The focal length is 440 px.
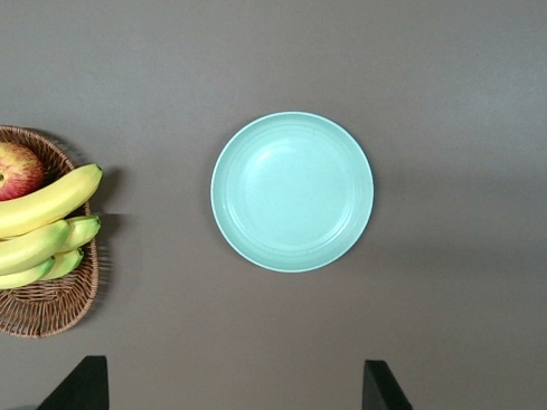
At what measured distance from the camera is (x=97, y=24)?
528 mm

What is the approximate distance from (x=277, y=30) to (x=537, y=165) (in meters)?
0.360

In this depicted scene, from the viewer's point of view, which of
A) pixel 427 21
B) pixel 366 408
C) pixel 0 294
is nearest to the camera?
pixel 366 408

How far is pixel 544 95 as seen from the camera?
20.85 inches

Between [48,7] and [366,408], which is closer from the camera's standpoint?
[366,408]

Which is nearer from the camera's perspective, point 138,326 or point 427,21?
point 427,21

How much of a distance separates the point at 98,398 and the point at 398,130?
1.575 feet

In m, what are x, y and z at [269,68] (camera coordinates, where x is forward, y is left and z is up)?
(0.533, 0.006, 0.166)

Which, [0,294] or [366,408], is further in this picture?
[0,294]

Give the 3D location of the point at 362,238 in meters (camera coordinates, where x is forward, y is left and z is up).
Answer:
(0.563, -0.116, -0.044)

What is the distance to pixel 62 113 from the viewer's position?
0.547 metres

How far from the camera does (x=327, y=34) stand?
0.525 m

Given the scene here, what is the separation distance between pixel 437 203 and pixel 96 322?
48.6cm

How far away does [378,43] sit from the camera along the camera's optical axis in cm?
52.5

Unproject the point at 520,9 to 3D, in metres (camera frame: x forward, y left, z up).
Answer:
(0.516, -0.288, 0.228)

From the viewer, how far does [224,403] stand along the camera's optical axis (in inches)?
23.91

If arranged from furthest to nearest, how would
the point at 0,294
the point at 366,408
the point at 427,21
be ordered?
the point at 0,294 > the point at 427,21 > the point at 366,408

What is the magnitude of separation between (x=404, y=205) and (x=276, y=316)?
0.734 ft

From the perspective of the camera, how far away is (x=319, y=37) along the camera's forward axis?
52.6 centimetres

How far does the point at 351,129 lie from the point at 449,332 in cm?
30.3

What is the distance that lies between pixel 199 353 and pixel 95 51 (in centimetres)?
41.8

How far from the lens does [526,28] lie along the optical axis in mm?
519

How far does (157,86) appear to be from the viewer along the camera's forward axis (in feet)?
1.768
